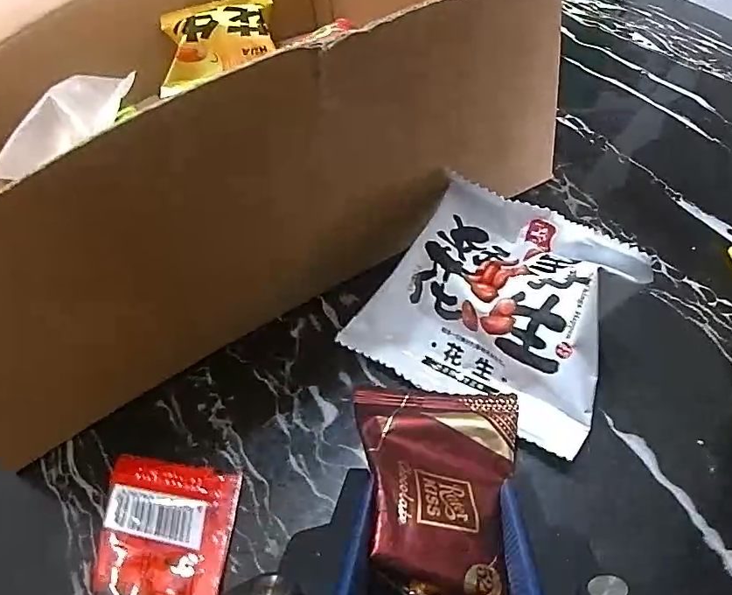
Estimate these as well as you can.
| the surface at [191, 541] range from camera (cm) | 12.6 |
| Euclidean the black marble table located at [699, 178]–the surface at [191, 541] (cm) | 22.9 |
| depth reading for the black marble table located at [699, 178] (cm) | 19.1 |
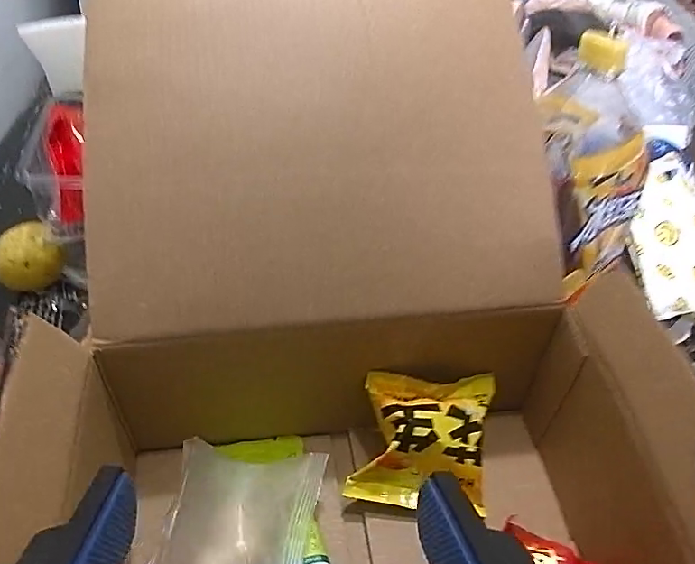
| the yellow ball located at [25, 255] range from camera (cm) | 35.7 |
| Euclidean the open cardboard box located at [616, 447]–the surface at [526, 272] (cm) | 9.4 |
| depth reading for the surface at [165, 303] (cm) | 23.7 |
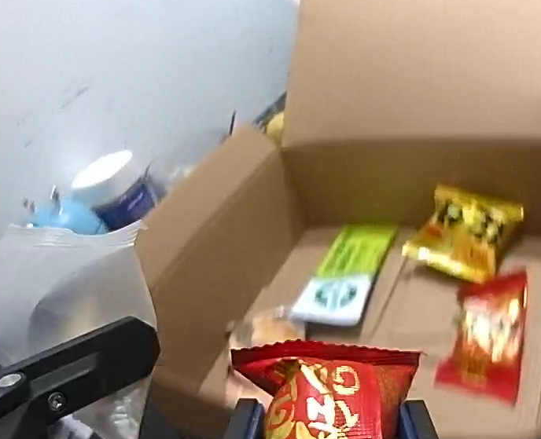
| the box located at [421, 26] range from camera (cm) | 36.1 |
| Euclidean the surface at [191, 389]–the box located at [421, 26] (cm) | 32.1 |
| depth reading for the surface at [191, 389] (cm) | 22.5 |
